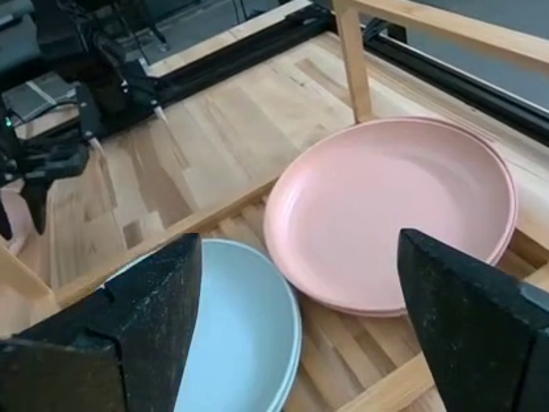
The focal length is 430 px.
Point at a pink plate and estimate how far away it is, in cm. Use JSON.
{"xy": [406, 173], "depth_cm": 37.3}
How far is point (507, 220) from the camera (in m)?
0.29
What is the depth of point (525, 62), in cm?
23.4
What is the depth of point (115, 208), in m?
0.52
